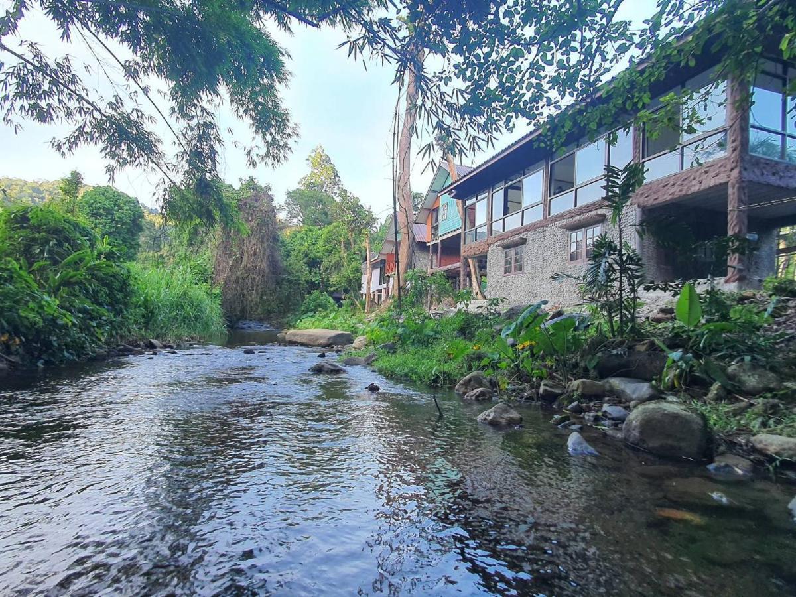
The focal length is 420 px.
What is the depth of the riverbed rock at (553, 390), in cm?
494.9
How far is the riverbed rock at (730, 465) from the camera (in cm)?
281.1
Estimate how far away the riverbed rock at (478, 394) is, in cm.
526.6
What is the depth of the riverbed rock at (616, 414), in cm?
399.8
